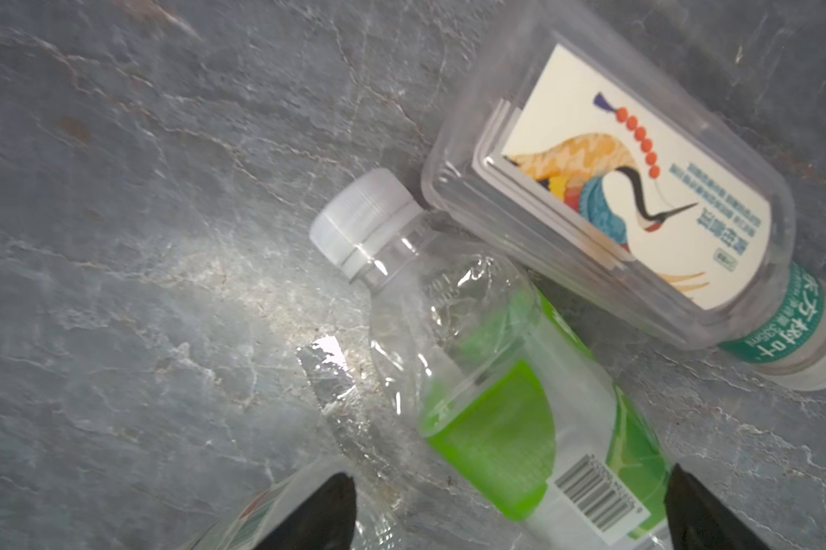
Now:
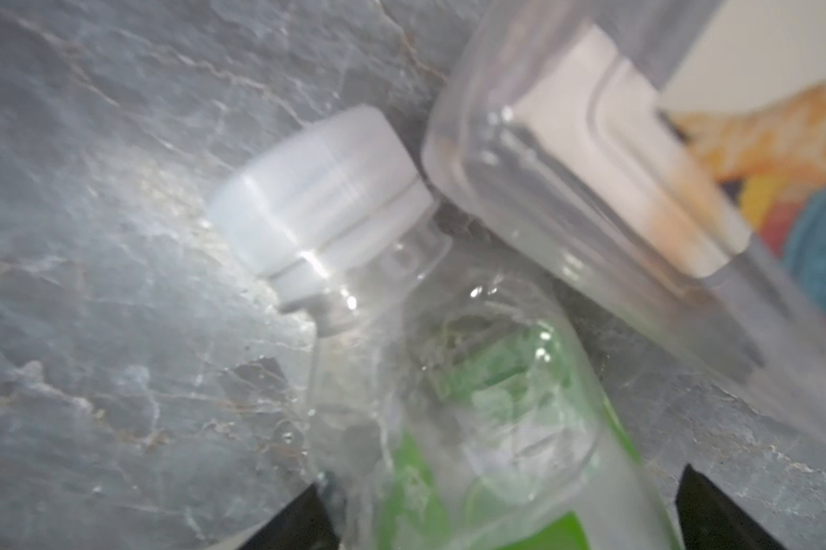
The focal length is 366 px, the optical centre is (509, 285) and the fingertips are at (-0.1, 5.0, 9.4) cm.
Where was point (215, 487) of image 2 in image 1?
[287, 442]
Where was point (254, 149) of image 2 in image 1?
[329, 197]
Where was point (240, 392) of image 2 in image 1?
[310, 363]
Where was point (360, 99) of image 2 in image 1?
[390, 164]
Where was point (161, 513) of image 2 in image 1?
[249, 463]
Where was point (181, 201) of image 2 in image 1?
[284, 232]
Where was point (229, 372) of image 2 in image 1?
[304, 348]
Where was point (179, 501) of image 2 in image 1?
[262, 454]
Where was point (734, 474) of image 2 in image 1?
[691, 435]
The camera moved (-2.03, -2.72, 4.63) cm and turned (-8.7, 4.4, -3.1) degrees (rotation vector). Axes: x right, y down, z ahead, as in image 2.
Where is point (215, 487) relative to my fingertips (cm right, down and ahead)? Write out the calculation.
In image 1: (287, 442)
Lens distortion: small
Without the rotation = (287, 442) rotated by (8.7, -4.4, 3.1) degrees = (252, 373)
Parallax in y = 373 - 487 = -114 px
Pixels from centre = 373 - 285 = 88 px
Depth = (focal length * move down - pixels from centre * move ahead) / parallax = (366 * (-2.72) - 88 * 4.63) / (-114) = (-995.52 - 407.44) / (-114) = -1402.96 / (-114) = 12.3 cm
Right of the camera ≈ -9.9 cm
Down from the camera ≈ 6.4 cm
From the fingertips = (right, down, depth) - fingertips = (-9.9, 6.4, 12.3) - (-0.1, 5.0, 9.4) = (-9.8, 1.4, 2.9) cm
Between the fingers? no
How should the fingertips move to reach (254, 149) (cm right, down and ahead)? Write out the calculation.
In image 1: (329, 197)
Lens distortion: small
Without the rotation = (329, 197) rotated by (8.7, -4.4, 3.1) degrees = (289, 119)
Parallax in x = 289 - 254 = 35 px
Pixels from centre = 289 - 509 = -220 px
Depth = (focal length * move right - pixels from centre * move ahead) / parallax = (366 * (-2.03) - (-220) * 4.63) / 35 = (-742.98 - (-1018.6)) / 35 = 275.62 / 35 = 7.9 cm
Right of the camera = (x - centre x) * depth / focal length = (254 - 509) * 7.9 / 366 = -5.5 cm
Down from the camera = (y - centre y) * depth / focal length = (149 - 285) * 7.9 / 366 = -2.9 cm
From the fingertips = (right, down, depth) - fingertips = (-5.5, -2.9, 7.9) - (-0.1, 5.0, 9.4) = (-5.4, -7.9, -1.5) cm
Between the fingers? no
